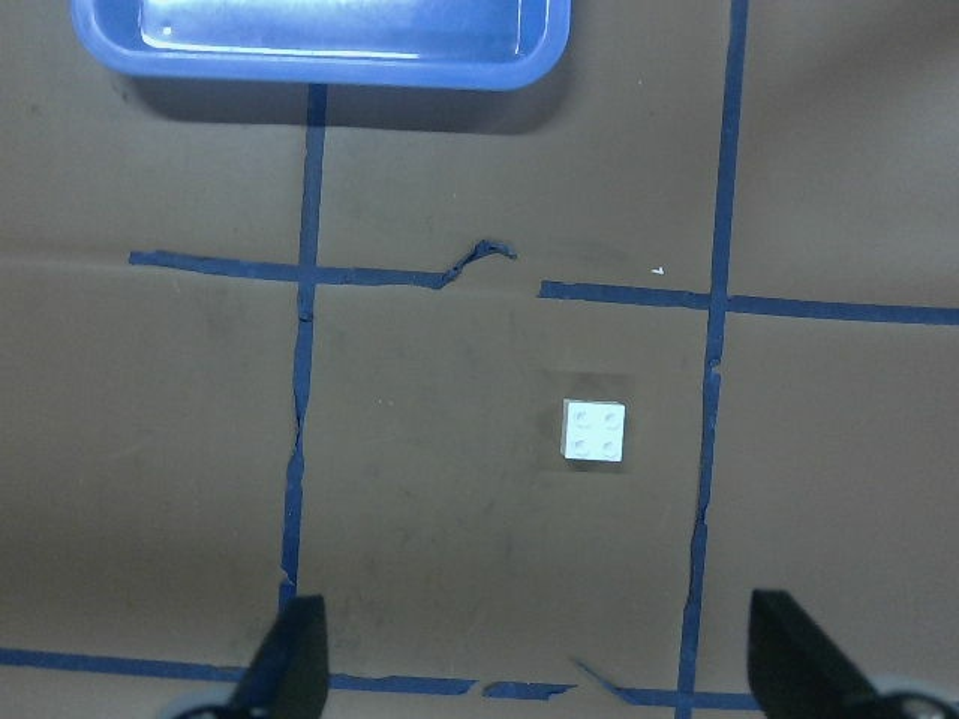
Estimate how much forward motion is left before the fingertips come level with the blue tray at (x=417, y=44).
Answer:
261 millimetres
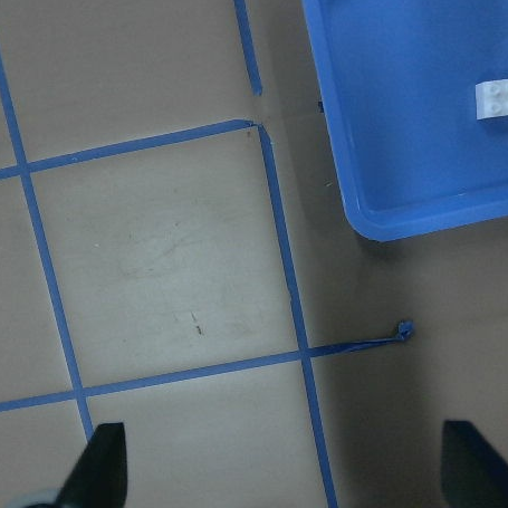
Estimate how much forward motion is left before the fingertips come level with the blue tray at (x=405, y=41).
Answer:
348 millimetres
